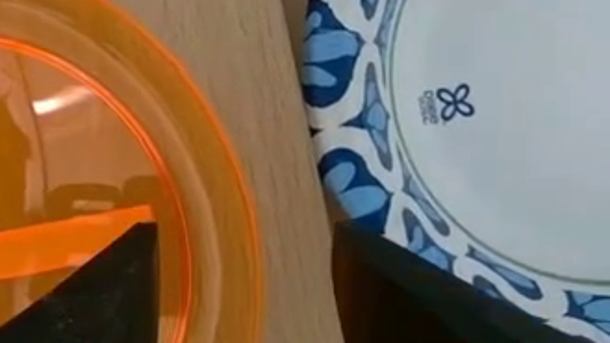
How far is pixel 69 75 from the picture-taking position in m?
0.141

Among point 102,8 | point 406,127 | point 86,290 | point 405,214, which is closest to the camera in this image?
point 86,290

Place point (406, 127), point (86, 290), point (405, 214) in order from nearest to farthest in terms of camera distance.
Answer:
point (86, 290), point (405, 214), point (406, 127)

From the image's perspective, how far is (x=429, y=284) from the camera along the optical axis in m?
0.085

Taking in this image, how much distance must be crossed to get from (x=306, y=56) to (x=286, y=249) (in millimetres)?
49

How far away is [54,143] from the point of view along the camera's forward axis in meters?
0.142

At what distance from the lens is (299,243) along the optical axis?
0.154 metres

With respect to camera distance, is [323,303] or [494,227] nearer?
[323,303]

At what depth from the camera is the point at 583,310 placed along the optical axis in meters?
0.187

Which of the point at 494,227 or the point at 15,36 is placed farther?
the point at 494,227

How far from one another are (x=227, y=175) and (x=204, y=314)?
1.39 inches

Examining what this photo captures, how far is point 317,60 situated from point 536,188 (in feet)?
0.295

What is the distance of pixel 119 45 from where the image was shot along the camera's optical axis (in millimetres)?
140

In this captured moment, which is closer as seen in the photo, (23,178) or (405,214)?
(23,178)

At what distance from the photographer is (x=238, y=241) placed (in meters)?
0.147

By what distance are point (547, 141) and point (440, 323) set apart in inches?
5.62

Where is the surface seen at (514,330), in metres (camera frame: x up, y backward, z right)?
(-0.018, -0.073, 0.023)

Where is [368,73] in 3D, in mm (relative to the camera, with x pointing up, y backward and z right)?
(26, -161, 16)

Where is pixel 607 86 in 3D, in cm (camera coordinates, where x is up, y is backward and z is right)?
(2.7, -20.3, 9.1)

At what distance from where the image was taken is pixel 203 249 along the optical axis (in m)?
0.148

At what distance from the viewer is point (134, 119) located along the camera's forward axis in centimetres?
14.4

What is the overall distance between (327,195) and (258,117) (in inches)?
1.09

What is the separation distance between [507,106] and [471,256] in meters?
0.050
